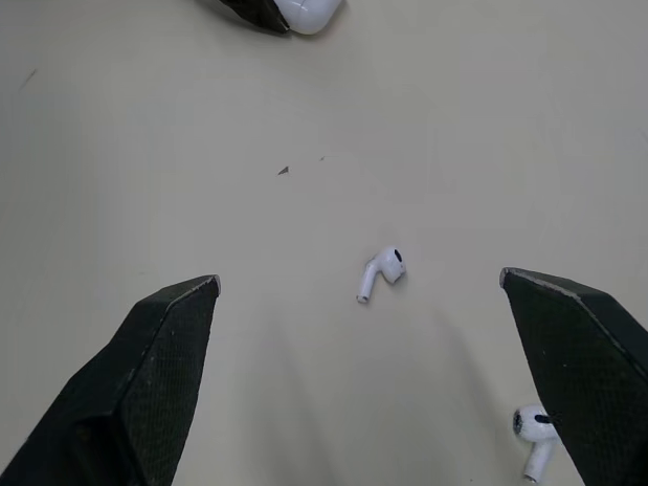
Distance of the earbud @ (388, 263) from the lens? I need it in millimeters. ~186 millimeters
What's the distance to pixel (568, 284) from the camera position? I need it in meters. ~0.083 meters
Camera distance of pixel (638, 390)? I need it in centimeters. ~5.8 centimeters
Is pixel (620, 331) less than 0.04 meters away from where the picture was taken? no
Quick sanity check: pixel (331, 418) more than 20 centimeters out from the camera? no
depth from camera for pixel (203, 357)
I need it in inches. ~3.5 inches
